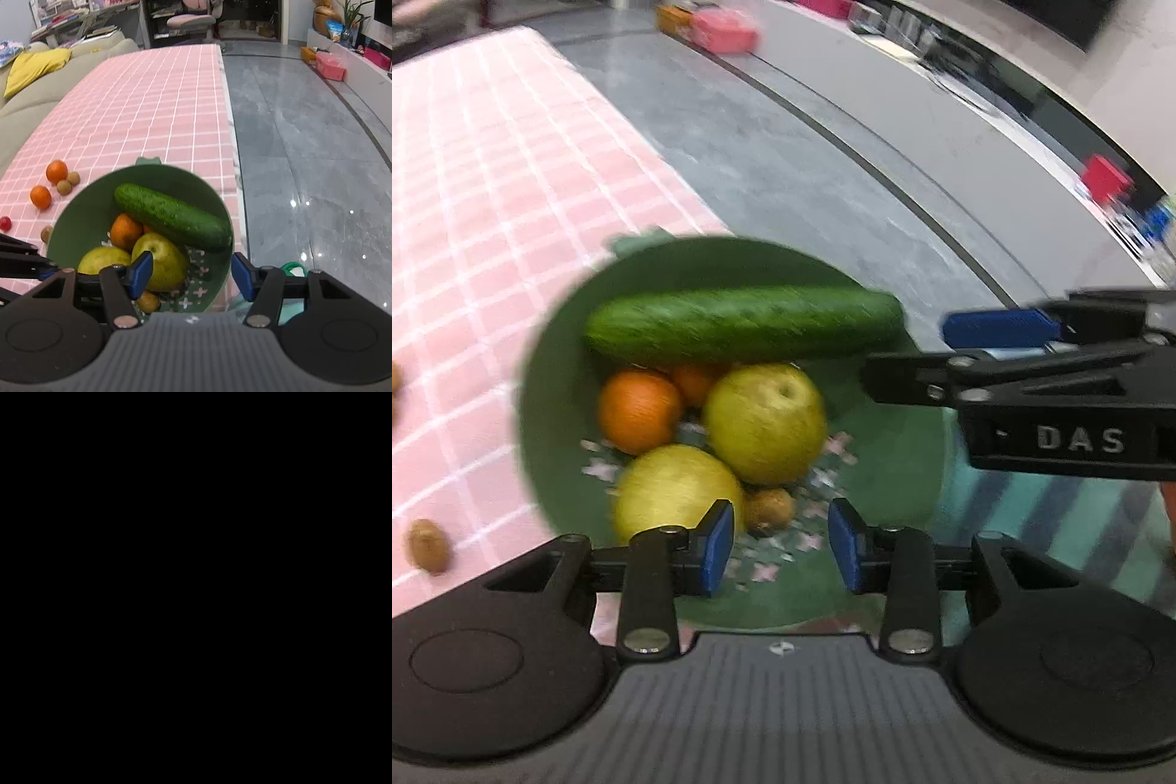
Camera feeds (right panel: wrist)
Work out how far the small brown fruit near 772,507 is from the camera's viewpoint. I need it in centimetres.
The small brown fruit near 772,507 sits about 22.4 cm away.

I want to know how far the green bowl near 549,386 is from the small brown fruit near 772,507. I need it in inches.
About 4.9 in.

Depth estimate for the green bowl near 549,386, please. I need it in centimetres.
Roughly 18.5 cm from the viewpoint.

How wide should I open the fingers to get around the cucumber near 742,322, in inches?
I'd put it at 1.4 in.

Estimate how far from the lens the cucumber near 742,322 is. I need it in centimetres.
Roughly 20.0 cm.

